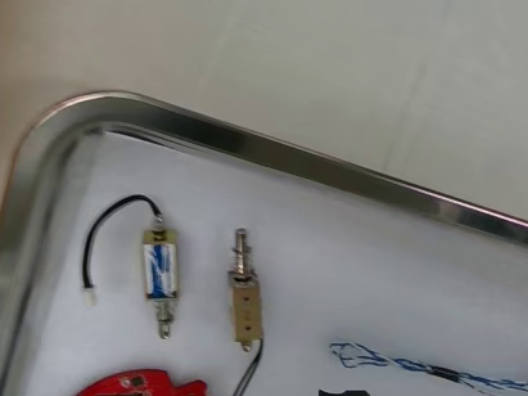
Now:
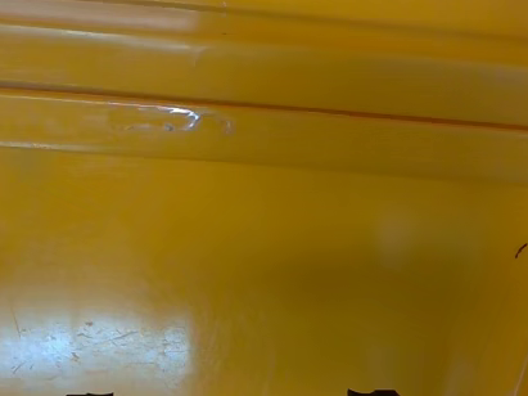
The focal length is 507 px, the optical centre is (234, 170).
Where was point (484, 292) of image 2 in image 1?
out of view
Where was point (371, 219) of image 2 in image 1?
out of view
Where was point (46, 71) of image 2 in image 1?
out of view
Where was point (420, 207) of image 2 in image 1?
out of view
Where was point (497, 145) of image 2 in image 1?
out of view
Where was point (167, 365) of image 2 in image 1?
out of view
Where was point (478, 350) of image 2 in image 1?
out of view
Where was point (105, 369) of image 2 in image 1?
out of view
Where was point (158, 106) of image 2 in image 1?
out of view
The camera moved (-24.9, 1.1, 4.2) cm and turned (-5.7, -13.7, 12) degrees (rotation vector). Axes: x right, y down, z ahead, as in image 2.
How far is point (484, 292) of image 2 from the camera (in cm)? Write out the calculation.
Same point in image 1: out of view, so can't triangulate
Depth by eye ≈ 21.7 cm
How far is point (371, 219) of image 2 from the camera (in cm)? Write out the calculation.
Same point in image 1: out of view, so can't triangulate
Depth by eye ≈ 20.6 cm
